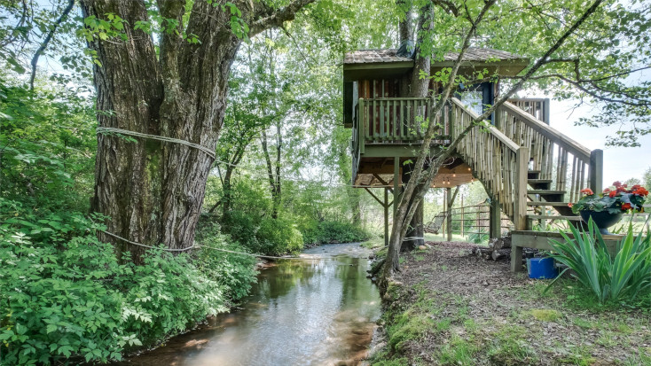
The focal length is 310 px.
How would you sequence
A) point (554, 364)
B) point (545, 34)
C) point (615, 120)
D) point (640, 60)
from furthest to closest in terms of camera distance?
1. point (615, 120)
2. point (640, 60)
3. point (545, 34)
4. point (554, 364)

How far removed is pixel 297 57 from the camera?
14109 mm

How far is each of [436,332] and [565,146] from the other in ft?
12.0

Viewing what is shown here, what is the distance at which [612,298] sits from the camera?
251cm

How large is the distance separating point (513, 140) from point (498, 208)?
2485 mm

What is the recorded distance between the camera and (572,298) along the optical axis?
2656 mm

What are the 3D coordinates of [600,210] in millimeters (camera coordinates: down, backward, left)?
(276, -3146, -2758)

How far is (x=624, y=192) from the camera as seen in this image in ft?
10.4

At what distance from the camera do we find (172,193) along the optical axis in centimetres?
332

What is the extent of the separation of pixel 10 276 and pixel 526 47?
7.10 meters

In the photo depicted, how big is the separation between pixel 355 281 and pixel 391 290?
94.3 inches

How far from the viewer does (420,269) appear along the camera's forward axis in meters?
5.01

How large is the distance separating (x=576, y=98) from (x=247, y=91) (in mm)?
8262

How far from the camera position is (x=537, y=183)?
204 inches

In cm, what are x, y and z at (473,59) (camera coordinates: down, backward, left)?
(-276, -700, -330)

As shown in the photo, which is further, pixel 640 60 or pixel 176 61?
pixel 640 60

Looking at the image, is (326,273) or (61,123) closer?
(61,123)

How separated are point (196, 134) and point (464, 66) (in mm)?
6660

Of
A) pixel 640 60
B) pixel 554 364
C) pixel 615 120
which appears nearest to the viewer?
pixel 554 364

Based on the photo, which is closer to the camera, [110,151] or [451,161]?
[110,151]

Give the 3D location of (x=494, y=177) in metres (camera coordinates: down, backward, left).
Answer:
(-0.08, -4.75, -2.56)

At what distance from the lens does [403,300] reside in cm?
373

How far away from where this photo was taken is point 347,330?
3.86 m
